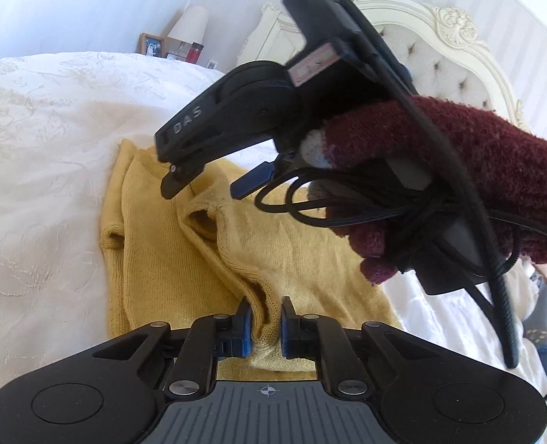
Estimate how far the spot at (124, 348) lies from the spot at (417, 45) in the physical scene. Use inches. Close to 62.8 inches.
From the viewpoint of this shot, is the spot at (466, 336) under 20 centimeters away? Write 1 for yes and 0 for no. 0
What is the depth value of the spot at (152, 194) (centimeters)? 21.2 centimeters, roughly.
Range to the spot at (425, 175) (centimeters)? About 10.0 centimeters from the camera.
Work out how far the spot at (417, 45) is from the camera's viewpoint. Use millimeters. 1100 millimeters.
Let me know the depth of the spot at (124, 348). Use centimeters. Looks like 7.4 centimeters.
